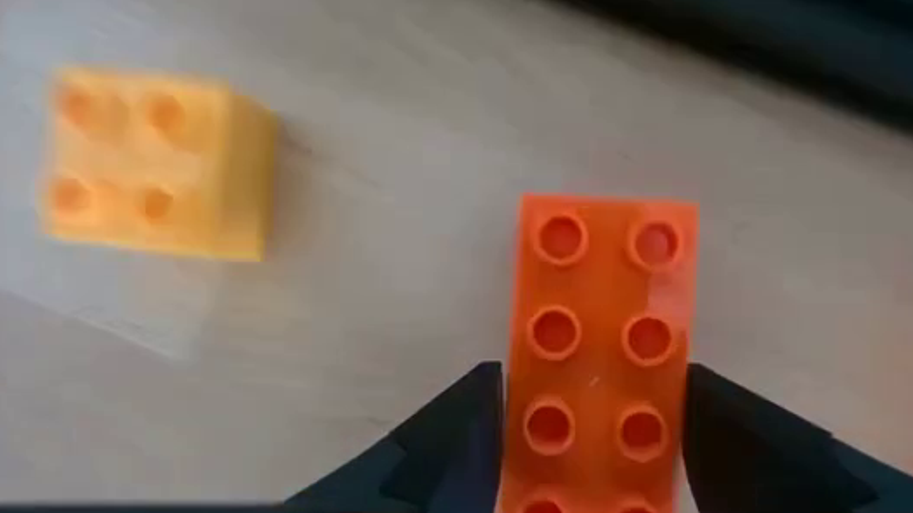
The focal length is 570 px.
**Do the fingers need to come up or go down in the wrist cam's view to aim at the orange block @ (605,290)?
A) up
B) down**
A) up

**Tell me which way, left or right, the TCP should go for the orange brick @ (158,175).
A) left
B) right**
A) left

**Homework: in the wrist camera image, how far above or below the gripper axis is the orange brick @ (158,175)?
A) down by 0.040 m
B) up by 0.040 m**
B) up by 0.040 m

**Along the approach vector, what's the offset from the TCP to the orange brick @ (158,175), in m?**
0.012 m

